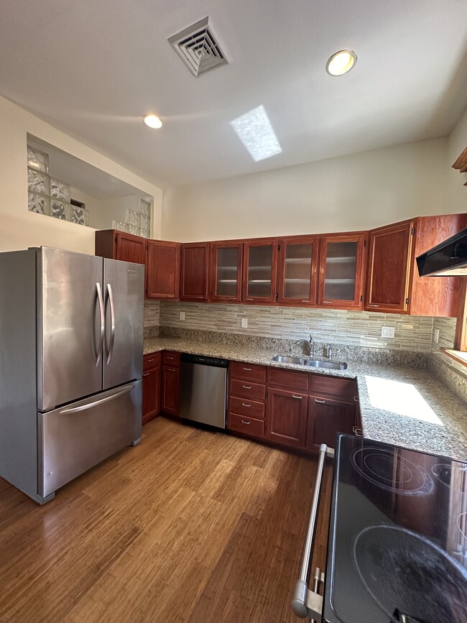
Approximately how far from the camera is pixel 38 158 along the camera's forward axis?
7.66 feet

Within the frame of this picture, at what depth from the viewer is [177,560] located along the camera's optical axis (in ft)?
4.83

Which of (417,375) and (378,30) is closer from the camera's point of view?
(378,30)

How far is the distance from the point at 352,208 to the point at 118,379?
113 inches

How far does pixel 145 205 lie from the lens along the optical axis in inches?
142

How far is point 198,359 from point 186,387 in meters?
0.37

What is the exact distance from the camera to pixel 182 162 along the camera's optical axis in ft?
9.38

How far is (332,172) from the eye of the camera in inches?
107

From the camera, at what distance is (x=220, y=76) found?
1.69 meters

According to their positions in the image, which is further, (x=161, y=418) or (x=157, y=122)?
(x=161, y=418)

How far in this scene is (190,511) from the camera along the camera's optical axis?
181 cm

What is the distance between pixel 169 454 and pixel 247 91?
10.1 feet

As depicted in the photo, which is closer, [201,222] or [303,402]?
[303,402]

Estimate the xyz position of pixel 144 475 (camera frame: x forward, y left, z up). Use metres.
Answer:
(2.14, 0.76, -1.38)

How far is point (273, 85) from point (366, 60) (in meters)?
0.58

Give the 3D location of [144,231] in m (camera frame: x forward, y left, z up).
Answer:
(3.54, 1.24, 1.12)

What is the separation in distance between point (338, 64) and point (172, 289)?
2.55m

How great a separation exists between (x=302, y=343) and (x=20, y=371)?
2554 millimetres

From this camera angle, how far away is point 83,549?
1.51m

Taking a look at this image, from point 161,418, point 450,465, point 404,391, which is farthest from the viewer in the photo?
point 161,418

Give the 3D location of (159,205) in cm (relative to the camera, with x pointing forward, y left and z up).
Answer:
(365, 106, 154)

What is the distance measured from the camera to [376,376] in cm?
215

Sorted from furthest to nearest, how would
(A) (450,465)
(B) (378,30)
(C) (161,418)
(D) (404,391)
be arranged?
(C) (161,418), (D) (404,391), (B) (378,30), (A) (450,465)
